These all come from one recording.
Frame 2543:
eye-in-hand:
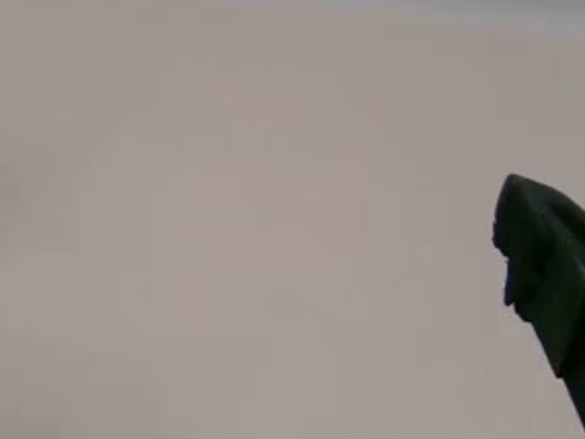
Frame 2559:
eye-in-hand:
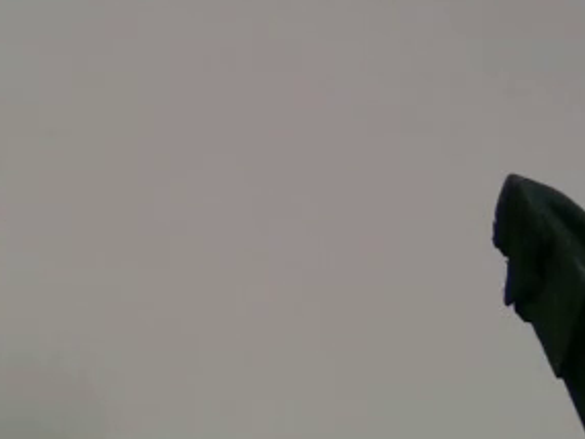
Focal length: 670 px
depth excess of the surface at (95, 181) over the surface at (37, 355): 8.3 cm
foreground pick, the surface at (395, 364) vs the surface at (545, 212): the surface at (545, 212)
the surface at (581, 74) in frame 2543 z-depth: 53.6 cm
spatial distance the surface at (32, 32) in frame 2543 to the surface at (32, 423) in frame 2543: 35.9 cm
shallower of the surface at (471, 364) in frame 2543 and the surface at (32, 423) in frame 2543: the surface at (32, 423) in frame 2543
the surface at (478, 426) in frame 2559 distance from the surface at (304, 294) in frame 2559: 10.4 cm
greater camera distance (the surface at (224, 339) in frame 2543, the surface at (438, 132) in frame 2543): the surface at (438, 132) in frame 2543
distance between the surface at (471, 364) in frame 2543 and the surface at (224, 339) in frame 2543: 12.5 cm
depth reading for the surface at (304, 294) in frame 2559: 36.2 cm
